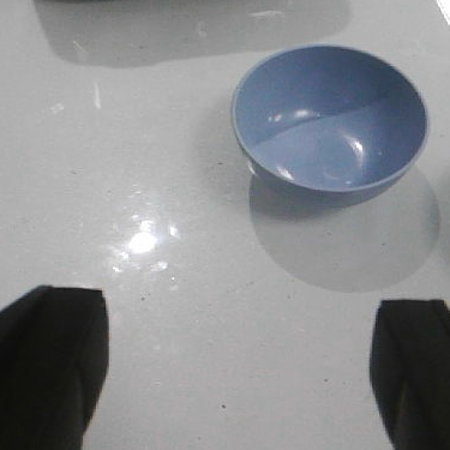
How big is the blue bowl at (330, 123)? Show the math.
Actual size ≈ 13.3 cm
Edges: (233, 100), (422, 147)
Size in pixels = sqrt((422 - 233)^2 + (147 - 100)^2) = 195 px
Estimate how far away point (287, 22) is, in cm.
53.8
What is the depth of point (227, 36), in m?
0.527
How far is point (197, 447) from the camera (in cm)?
33.3
